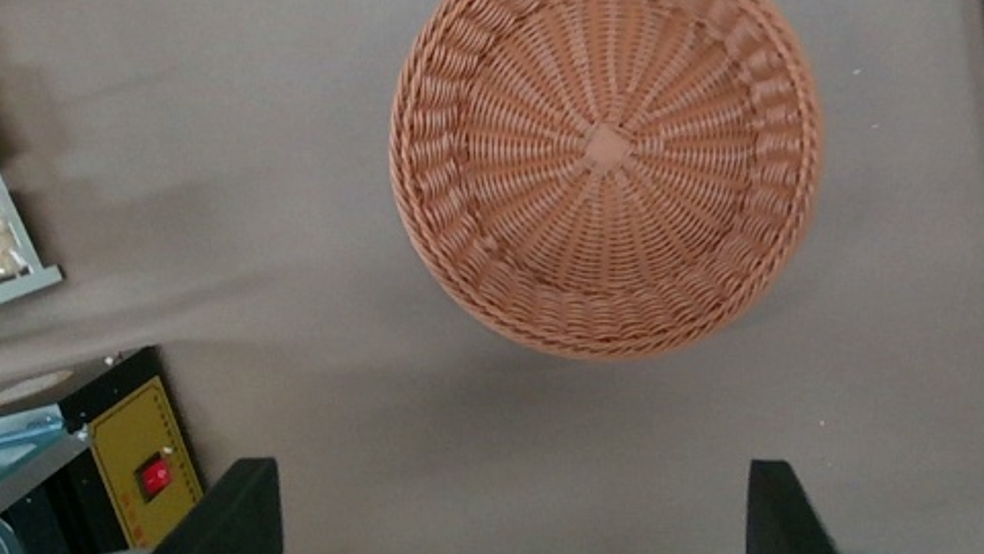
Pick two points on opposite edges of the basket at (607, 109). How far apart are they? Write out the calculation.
Actual span ≈ 28.9 cm
Edge pixels: (391, 126), (818, 159)
Apparent span = √((818 - 391)² + (159 - 126)²) = 428 px
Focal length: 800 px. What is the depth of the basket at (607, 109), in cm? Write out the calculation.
Distance = focal length · actual span / apparent span = 800 · 28.9 / 428 = 54.0 cm
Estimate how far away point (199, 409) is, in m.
0.637
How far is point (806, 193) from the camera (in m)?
0.540
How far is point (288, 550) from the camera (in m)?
0.659
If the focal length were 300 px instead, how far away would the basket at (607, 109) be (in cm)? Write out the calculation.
Distance = focal length · actual span / apparent span = 300 · 28.9 / 428 = 20.3 cm
